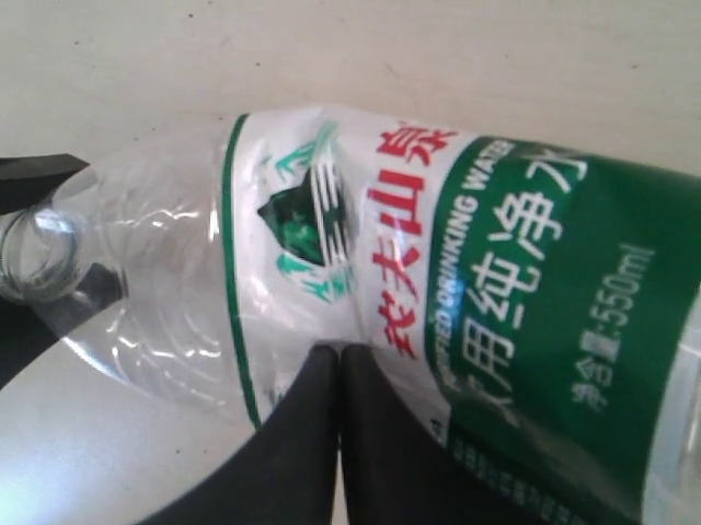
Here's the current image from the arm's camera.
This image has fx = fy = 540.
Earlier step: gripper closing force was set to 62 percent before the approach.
Quick one: depth of the surface at [321, 470]? -> I'd say 7.2 cm.
How much more distant than the table at [330, 56] is the surface at [35, 147]? -> It's 6.4 cm deeper.
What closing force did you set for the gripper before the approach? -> 62 percent
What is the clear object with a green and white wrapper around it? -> It is a plastic bottle of drinking water.
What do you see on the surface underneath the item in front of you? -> The pale surface has small dark specks scattered across it.
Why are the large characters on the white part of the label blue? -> They're red, not blue.
